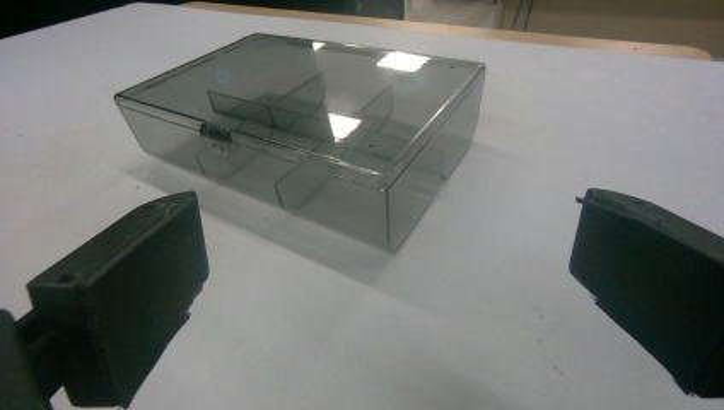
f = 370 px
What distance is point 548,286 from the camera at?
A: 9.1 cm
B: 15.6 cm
B

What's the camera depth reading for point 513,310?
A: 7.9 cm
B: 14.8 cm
B

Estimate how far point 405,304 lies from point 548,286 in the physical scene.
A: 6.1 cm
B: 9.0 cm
A

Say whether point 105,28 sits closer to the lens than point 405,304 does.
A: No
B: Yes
A

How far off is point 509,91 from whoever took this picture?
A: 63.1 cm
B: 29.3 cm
B

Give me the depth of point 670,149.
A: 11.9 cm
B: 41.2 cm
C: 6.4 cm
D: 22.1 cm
D

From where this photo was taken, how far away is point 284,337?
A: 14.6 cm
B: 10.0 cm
A

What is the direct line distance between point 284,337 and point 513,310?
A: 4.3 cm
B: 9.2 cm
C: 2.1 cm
B

